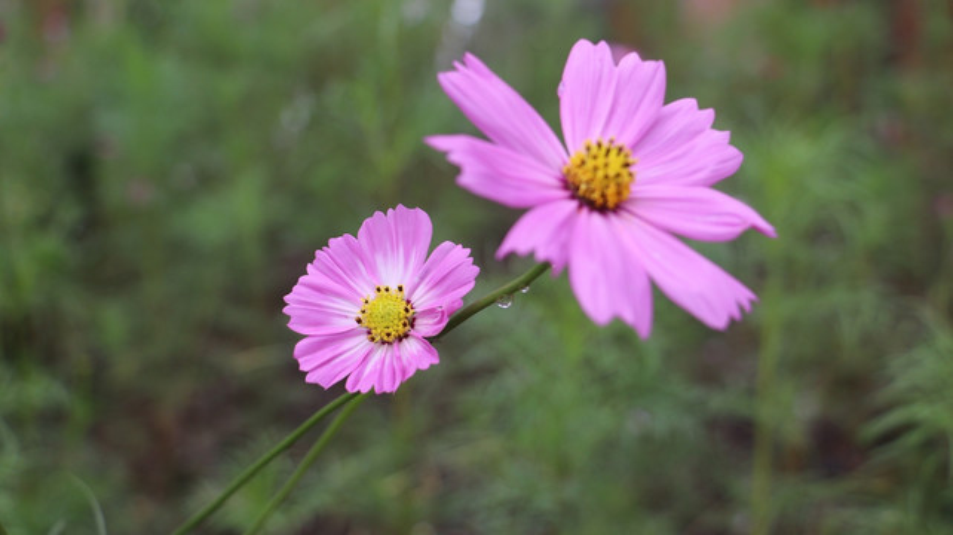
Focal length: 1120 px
Question: How far away from the viewer does the pink and white petal near (695, 213) sit, in centimeters? Just the number.
Answer: 21

Question: Compute the depth of the flower stem near (493, 297) in camera coordinates. In centimeters, please. Just the number.
Answer: 20

Question: does the pink cosmos flower near (607, 183) sit further than 30 centimeters away from the lens
Yes or no?
Answer: no

Question: What's the distance from my viewpoint to the flower disc floret near (601, 174), in centimeters? Just the number.
Answer: 22

Question: Camera distance of the spot at (615, 266), in centimeters? Just the number.
Answer: 19

Question: Please tell me the depth of the spot at (351, 351) as seen from the camera. In centimeters, please. Just the number.
Answer: 21

